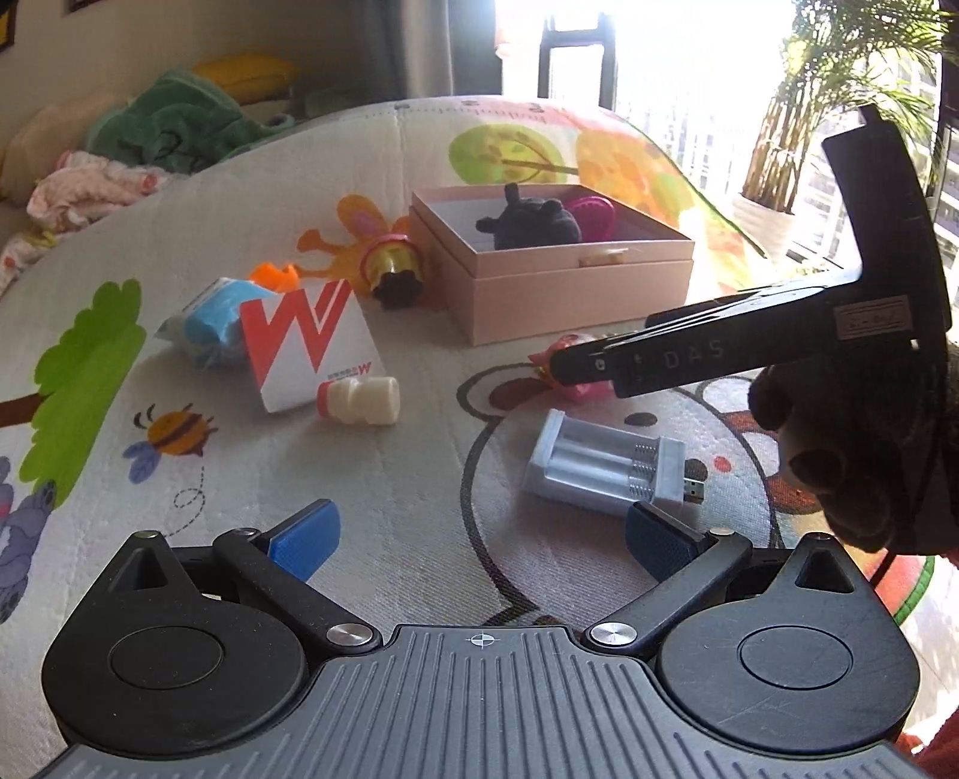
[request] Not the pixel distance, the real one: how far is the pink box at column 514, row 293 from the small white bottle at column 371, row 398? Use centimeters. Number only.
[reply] 12.5
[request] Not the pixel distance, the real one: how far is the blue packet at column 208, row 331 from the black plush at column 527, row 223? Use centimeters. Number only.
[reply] 27.3
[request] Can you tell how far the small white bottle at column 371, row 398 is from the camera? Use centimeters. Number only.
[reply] 23.4
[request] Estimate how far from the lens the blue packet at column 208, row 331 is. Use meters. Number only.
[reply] 0.259
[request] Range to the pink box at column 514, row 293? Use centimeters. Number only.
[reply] 29.8
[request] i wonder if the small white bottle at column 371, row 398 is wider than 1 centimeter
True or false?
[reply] True.
